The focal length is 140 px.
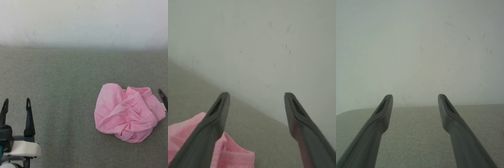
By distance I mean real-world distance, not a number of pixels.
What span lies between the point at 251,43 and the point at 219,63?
0.585 ft

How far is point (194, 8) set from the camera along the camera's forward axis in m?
0.566

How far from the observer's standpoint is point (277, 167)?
0.991ft

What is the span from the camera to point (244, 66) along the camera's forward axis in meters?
0.559

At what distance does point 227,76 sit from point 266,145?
35.2 centimetres

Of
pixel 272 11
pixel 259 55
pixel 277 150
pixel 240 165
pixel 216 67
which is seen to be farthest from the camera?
pixel 216 67

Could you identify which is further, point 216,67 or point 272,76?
point 216,67

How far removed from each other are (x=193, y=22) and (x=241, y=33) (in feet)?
0.764

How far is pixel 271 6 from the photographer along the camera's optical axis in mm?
439

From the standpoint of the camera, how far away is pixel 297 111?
0.087 meters

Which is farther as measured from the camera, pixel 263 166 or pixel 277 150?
pixel 277 150

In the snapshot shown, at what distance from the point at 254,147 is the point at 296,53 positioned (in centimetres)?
30.7

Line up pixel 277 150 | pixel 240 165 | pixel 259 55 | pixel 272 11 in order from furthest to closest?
pixel 259 55 → pixel 272 11 → pixel 277 150 → pixel 240 165

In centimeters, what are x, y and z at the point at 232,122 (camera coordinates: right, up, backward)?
(-5.1, -9.8, -37.5)

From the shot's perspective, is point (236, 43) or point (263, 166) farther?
point (236, 43)

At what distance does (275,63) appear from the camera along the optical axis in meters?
0.500

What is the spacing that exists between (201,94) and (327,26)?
0.418 meters

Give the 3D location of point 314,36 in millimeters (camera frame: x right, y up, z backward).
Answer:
(188, 142, -418)

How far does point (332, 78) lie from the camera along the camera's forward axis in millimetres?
436

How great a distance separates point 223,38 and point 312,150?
0.551 metres

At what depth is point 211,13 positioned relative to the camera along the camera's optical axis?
540 mm

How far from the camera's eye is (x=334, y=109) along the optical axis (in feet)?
1.523

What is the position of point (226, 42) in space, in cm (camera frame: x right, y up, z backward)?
(-9.8, 16.1, -55.6)
